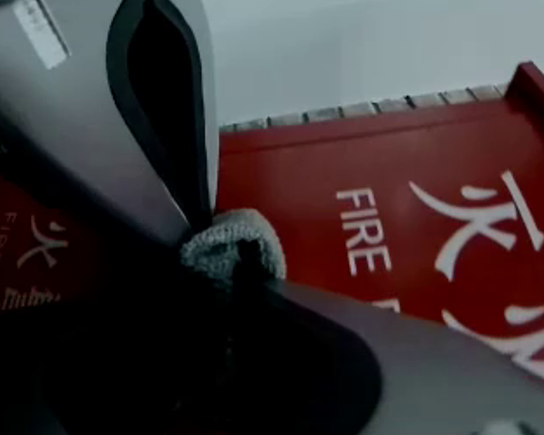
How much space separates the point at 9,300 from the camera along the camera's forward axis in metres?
0.127

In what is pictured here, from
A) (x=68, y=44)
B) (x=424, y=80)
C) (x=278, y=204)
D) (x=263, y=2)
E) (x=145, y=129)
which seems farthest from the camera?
(x=424, y=80)

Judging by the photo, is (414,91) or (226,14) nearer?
(226,14)

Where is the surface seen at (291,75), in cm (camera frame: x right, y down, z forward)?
(3.4, -20.6, 35.4)

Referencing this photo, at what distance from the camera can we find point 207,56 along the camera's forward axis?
97 millimetres

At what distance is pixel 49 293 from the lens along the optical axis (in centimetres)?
12.8

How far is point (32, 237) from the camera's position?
0.474 feet

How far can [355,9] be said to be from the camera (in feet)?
0.892

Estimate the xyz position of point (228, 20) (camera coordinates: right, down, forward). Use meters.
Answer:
(-0.049, -0.249, 0.271)

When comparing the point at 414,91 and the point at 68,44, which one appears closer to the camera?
the point at 68,44

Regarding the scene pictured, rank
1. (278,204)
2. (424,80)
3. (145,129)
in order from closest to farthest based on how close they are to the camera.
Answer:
(145,129)
(278,204)
(424,80)

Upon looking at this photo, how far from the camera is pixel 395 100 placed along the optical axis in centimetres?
40.2

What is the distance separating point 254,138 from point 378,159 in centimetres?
7.1

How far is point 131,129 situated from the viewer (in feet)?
0.223

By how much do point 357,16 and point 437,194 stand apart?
0.293 metres

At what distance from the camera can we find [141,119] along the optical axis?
0.071 m

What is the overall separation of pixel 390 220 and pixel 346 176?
30 mm

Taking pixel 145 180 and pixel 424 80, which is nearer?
pixel 145 180

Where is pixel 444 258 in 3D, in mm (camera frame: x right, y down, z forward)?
(75, 21, 112)

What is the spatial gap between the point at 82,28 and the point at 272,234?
85 mm

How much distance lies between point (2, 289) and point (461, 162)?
292mm

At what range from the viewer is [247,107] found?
402mm

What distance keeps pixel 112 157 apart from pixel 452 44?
19.05 inches
